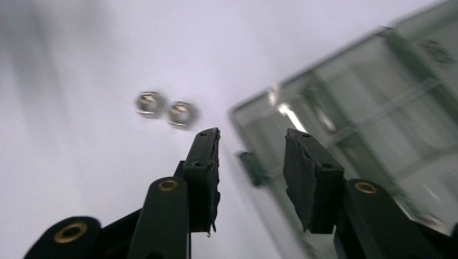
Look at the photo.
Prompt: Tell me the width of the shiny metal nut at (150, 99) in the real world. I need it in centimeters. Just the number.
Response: 2.2

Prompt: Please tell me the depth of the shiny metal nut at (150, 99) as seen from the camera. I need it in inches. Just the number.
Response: 7.9

